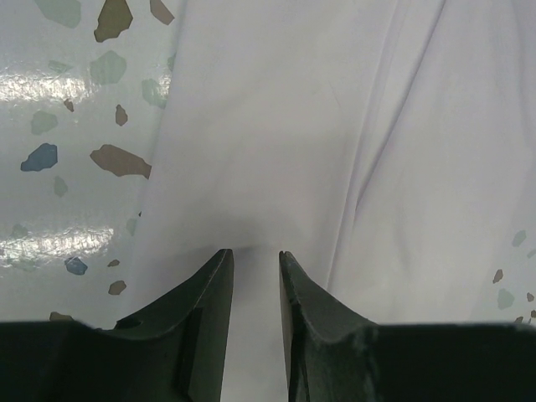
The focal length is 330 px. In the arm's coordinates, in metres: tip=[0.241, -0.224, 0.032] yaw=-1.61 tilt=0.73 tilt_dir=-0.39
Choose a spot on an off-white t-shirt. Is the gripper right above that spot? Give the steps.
Off-white t-shirt: at (293, 126)
Where the gripper would land: (244, 243)
Gap right in the picture ≈ 0.027 m
Gap up in the picture ≈ 0.060 m
Picture right, in the arm's axes = (cos(yaw), sin(yaw)) = (cos(-1.61), sin(-1.61)) = (-0.039, -0.999)
Picture up, in the arm's axes = (-sin(yaw), cos(yaw)) = (0.999, -0.039)
Move = gap right × picture right + gap up × picture up = 0.027 × (-0.039, -0.999) + 0.060 × (0.999, -0.039) = (0.059, -0.029) m
New position = tip + move = (0.241, -0.224) + (0.059, -0.029) = (0.300, -0.253) m
Length of the move = √(0.059² + (-0.029)²) = 0.066 m
Lined up (within 0.02 m)? 0.066 ≥ 0.02, so no
